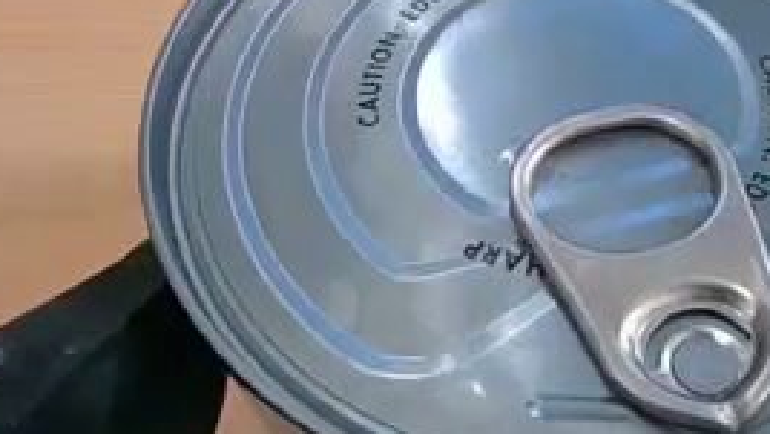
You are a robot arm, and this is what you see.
Suppose the photo fades out column by column, beginning on the left. Is the pull-tab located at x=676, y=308 gone before the middle of the picture? Answer in JSON. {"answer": "no"}
Pushing the pull-tab from its left side in the image, would it travel toward the edge or the middle of the photo? Answer in JSON. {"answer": "the edge"}
